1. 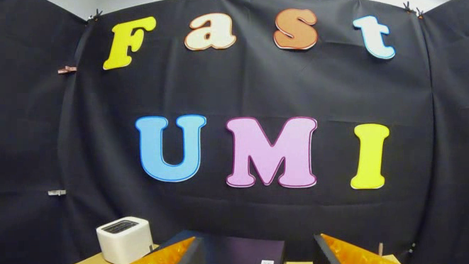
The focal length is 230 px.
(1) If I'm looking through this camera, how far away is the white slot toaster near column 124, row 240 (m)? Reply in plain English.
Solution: Its depth is about 0.640 m.
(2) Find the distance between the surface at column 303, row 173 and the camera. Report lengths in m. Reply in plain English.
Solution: It's 0.914 m away.
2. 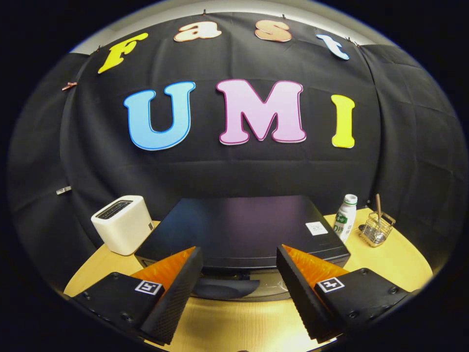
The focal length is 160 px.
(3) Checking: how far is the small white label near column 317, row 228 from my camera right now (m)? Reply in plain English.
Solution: It's roughly 0.229 m from the lens.
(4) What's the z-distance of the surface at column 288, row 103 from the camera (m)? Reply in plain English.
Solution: I'd say 0.583 m.
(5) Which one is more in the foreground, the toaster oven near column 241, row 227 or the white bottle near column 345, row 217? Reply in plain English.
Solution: The toaster oven, by the look of it.
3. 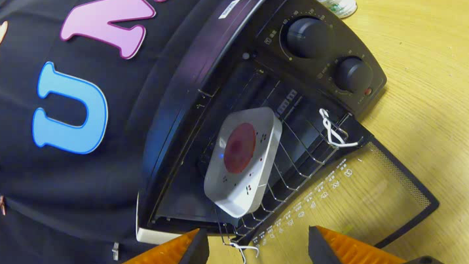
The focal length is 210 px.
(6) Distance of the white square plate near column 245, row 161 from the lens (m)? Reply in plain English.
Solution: Looks like 0.261 m.
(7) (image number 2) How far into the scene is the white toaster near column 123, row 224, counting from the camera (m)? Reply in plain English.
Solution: 0.361 m or so.
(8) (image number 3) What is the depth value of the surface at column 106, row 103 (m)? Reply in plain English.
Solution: Its depth is about 0.596 m.
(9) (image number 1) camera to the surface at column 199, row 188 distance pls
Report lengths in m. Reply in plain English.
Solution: Approximately 0.961 m.
